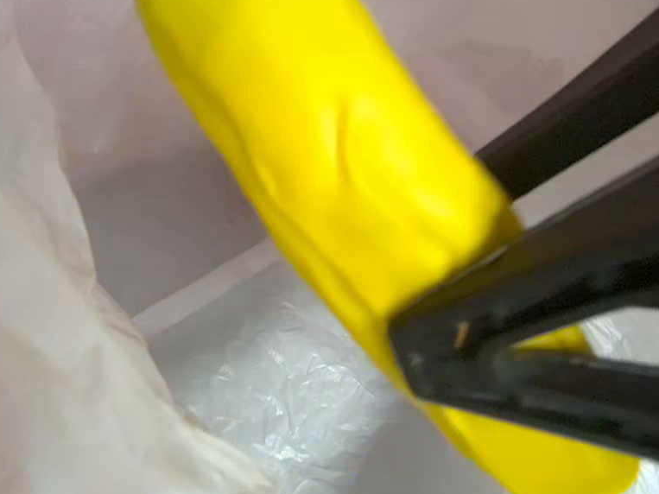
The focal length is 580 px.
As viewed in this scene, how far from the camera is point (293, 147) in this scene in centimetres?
8.8

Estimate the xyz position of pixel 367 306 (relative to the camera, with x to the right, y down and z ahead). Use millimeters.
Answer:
(5, 9, 94)

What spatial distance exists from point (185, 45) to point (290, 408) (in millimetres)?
233

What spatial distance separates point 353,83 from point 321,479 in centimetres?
23.8

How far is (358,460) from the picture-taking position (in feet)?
0.983

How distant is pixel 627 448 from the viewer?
0.290ft

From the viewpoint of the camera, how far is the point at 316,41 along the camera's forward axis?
0.086 meters

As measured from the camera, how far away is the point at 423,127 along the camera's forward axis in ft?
0.292

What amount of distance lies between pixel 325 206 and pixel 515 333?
3.2 cm

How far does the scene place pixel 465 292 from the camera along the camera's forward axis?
8.4 cm

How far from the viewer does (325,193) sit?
8.9 centimetres

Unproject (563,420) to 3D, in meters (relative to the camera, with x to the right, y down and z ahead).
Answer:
(0.033, 0.023, 0.090)

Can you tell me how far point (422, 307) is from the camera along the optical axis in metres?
0.089

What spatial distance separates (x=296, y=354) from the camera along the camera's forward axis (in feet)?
1.023

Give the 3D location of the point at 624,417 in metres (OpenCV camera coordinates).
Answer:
(0.040, 0.022, 0.086)
